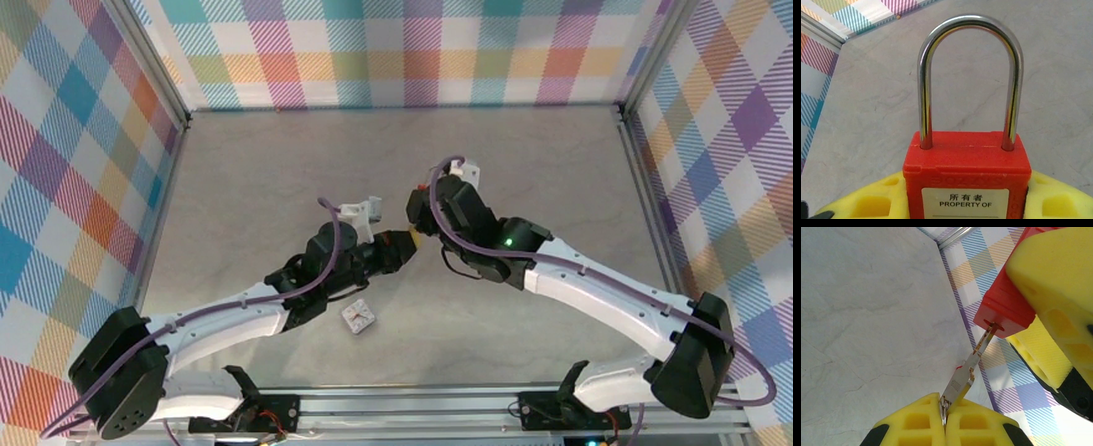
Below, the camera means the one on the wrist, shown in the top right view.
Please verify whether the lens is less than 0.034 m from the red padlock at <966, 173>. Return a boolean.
false
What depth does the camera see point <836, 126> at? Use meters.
Looks like 0.60 m.
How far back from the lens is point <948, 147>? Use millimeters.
Maybe 81 mm.
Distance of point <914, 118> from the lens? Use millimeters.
Around 462 mm.
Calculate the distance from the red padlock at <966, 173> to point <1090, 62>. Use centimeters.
Looks like 33 cm.
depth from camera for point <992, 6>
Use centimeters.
About 46 cm.
